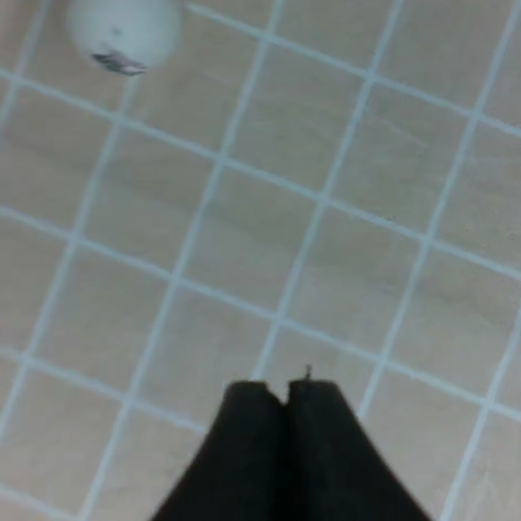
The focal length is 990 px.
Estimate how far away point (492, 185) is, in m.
0.354
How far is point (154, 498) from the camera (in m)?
0.351
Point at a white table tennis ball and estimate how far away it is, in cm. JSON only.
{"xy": [122, 6], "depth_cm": 32.1}
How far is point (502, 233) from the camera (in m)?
0.353
